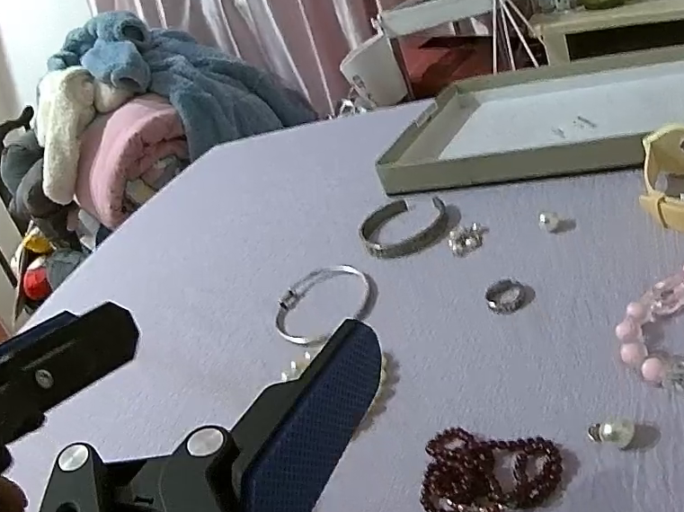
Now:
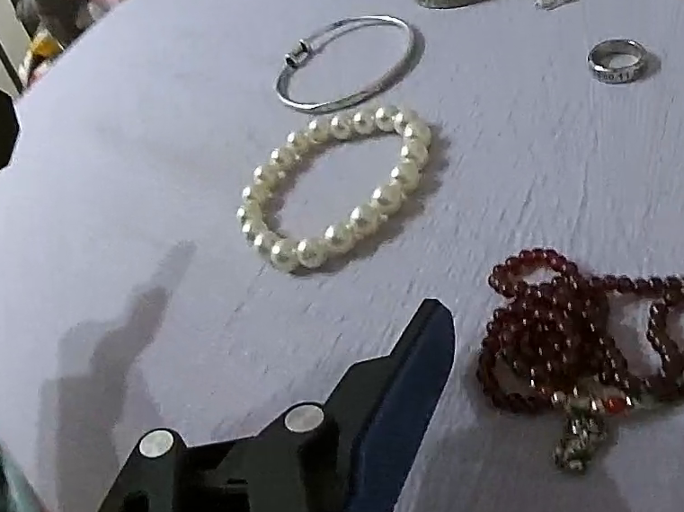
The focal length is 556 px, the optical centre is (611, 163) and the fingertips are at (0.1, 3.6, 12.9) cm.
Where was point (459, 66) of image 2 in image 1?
[402, 306]
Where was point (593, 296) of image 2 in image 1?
[483, 452]
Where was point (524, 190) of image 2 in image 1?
[447, 395]
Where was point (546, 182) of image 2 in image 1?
[461, 388]
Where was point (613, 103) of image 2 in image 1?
[502, 329]
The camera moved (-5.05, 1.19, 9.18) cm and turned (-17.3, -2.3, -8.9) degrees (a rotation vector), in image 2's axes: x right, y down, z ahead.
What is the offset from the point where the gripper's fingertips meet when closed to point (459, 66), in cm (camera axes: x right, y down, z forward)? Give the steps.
Same point in image 1: (402, 306)
Lens distortion: too large to triangulate
Estimated depth: about 21.5 cm
Right of the camera: about -6.1 cm
Down from the camera: about -3.9 cm
From the fingertips = (right, down, depth) - fingertips = (-6.1, -3.9, 21.5) - (0.1, 3.6, 12.9) = (-6.2, -7.5, 8.6) cm
Between the fingers? no
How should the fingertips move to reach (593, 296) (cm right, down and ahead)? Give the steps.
Same point in image 1: (483, 452)
Lens distortion: too large to triangulate
Estimated depth: about 13.0 cm
Right of the camera = (x - centre x) * depth / focal length = (593 - 611) * 13.0 / 556 = -0.4 cm
Down from the camera = (y - centre y) * depth / focal length = (296 - 163) * 13.0 / 556 = 3.1 cm
From the fingertips = (right, down, depth) - fingertips = (-0.4, 3.1, 13.0) - (0.1, 3.6, 12.9) = (-0.5, -0.5, 0.1) cm
Between the fingers? yes
